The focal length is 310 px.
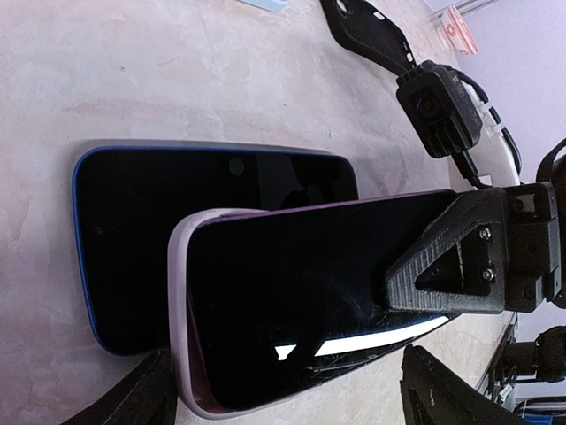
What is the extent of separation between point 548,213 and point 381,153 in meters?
0.133

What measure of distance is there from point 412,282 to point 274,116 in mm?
107

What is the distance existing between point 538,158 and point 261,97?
0.684 meters

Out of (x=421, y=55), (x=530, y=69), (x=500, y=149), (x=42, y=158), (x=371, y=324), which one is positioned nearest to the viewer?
(x=42, y=158)

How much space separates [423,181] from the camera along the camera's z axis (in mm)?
275

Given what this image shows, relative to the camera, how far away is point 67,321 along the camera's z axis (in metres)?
0.083

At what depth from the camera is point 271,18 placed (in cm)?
17.7

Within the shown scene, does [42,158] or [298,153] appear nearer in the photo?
[42,158]

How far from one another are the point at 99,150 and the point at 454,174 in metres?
0.194

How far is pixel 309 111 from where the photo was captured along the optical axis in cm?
18.2

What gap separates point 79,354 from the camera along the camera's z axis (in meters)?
0.083

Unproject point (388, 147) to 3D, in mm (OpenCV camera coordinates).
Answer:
(84, -53, 239)

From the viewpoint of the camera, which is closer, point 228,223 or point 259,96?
point 228,223

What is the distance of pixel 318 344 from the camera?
11.1 cm

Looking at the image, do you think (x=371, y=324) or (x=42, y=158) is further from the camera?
(x=371, y=324)

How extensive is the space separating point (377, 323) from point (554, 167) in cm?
17.3

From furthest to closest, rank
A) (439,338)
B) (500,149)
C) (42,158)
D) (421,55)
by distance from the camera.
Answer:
(421,55)
(439,338)
(500,149)
(42,158)

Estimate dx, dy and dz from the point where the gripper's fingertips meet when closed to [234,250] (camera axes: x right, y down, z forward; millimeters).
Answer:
(-17, -39, 7)

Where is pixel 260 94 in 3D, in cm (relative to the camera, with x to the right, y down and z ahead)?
(-1.3, -6.3, 15.8)

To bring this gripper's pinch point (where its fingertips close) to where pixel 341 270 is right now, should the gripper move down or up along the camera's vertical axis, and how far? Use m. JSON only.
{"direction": "up", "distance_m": 0.029}

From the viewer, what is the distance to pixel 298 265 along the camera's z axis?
11.0 centimetres

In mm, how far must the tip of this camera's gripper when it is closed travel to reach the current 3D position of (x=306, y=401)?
67

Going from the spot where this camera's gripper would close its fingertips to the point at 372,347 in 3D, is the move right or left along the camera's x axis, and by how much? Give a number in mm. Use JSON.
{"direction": "right", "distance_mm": 37}

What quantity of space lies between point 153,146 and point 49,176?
0.042 metres

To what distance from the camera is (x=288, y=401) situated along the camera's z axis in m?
0.135

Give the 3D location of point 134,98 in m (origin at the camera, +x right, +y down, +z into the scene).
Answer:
(-0.061, -0.047, 0.112)

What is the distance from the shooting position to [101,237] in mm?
91
